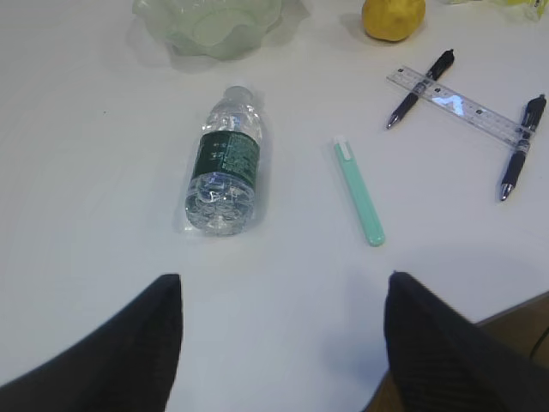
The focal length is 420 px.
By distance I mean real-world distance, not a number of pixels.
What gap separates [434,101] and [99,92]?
16.05 inches

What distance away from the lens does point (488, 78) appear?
1.551 feet

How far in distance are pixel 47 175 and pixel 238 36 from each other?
0.277 m

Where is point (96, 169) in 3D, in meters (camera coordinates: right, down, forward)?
(-0.196, -0.024, 0.465)

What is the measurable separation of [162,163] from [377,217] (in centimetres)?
23.5

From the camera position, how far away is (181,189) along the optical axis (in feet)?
1.424

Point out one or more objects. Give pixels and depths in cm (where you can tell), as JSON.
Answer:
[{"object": "plate", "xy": [208, 21], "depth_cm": 60.6}, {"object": "water bottle", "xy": [224, 160]}]

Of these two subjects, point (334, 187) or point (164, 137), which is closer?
point (334, 187)

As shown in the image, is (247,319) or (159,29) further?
(159,29)

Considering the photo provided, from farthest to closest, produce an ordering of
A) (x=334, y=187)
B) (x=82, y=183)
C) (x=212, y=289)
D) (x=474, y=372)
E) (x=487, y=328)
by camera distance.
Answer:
1. (x=82, y=183)
2. (x=334, y=187)
3. (x=212, y=289)
4. (x=487, y=328)
5. (x=474, y=372)

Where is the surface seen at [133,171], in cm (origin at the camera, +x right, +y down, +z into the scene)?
(-15.3, -2.2, 45.7)

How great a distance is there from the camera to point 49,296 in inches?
14.98

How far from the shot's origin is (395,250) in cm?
36.5

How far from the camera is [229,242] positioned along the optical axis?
390 mm

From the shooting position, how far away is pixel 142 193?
0.437 m

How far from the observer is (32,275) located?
396mm

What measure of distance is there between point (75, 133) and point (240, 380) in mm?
351

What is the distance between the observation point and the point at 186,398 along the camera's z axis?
0.317 metres
